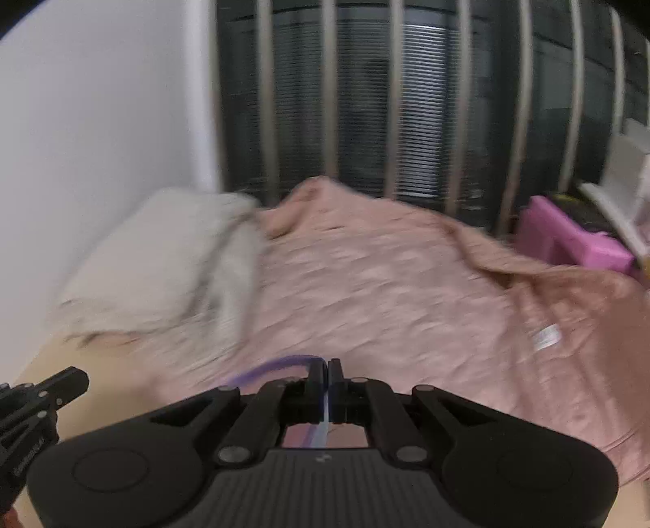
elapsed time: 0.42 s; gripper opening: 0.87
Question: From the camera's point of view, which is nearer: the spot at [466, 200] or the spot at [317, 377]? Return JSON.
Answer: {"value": "spot at [317, 377]"}

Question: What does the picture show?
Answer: A black gripper faces a bed with a rumpled pink quilt and a white pillow, beside a window with vertical bars.

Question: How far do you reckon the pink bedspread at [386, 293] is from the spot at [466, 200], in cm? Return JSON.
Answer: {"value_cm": 38.5}

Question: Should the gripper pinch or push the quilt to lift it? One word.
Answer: Pinch

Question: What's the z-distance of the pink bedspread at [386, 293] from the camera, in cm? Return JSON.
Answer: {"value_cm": 43.2}

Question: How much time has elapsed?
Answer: 0.42 s

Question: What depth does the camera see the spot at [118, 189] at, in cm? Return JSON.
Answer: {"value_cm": 48.2}

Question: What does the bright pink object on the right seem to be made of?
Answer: Probably plastic

